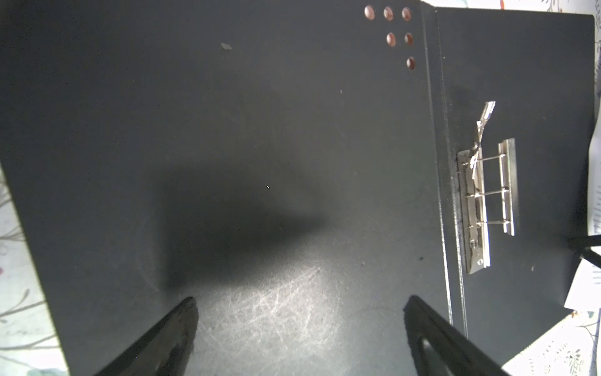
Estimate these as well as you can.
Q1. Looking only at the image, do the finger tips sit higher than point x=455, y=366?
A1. Yes.

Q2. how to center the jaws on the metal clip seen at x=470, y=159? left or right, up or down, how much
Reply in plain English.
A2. The end effector points straight at the metal clip seen at x=470, y=159 after shifting 14.6 centimeters right and 2.6 centimeters up.

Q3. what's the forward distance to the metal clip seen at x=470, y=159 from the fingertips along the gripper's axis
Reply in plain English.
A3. To be level with the metal clip seen at x=470, y=159, the gripper must still advance 10.7 centimeters.

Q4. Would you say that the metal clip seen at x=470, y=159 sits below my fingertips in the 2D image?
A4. No.

